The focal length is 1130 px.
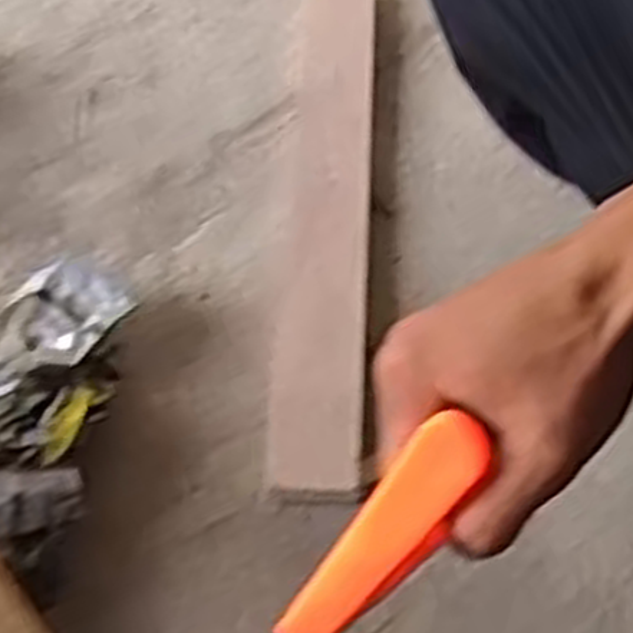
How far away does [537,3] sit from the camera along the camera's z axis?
0.544m

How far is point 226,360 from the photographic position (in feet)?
2.513

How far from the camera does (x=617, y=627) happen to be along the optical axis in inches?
26.53

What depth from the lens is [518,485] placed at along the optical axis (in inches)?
13.43

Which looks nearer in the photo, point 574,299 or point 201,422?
point 574,299

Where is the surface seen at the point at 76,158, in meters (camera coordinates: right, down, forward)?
(-0.178, -0.120, 0.867)

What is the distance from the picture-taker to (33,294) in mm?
750

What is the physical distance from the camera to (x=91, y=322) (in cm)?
74.1

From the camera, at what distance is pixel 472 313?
14.41 inches

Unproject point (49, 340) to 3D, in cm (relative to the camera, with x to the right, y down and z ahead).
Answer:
(-16.4, 1.3, 73.5)

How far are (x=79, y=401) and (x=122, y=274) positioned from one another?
0.128 meters

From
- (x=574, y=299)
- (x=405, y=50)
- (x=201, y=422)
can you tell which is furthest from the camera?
(x=405, y=50)

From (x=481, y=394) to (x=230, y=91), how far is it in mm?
603

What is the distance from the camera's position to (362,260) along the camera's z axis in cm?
80.5

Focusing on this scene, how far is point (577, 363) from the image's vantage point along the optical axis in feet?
1.130

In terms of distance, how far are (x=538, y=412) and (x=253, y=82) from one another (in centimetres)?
62.3

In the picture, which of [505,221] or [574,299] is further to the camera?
[505,221]

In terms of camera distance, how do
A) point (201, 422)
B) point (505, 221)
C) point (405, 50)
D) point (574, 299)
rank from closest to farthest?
1. point (574, 299)
2. point (201, 422)
3. point (505, 221)
4. point (405, 50)

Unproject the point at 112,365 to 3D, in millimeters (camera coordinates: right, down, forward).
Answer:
(-130, 29, 765)

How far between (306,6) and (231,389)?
0.372 m

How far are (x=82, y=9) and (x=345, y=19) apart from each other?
22.2 cm

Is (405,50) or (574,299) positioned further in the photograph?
(405,50)

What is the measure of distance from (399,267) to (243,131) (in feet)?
0.571
